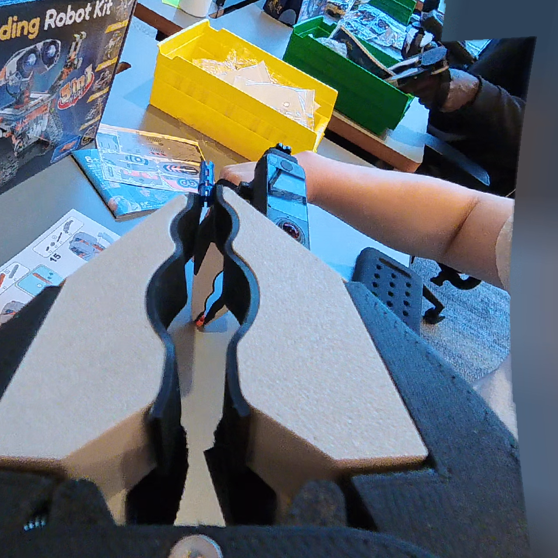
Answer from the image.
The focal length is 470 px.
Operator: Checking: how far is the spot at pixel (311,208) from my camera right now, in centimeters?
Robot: 75.4 centimeters
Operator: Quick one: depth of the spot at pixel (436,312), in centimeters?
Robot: 192.5 centimeters
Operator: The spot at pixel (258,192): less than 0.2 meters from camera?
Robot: No
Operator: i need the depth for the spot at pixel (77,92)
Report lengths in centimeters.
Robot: 48.6 centimeters
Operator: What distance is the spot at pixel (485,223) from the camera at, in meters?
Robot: 0.574 meters
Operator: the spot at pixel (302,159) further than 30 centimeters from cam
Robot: Yes
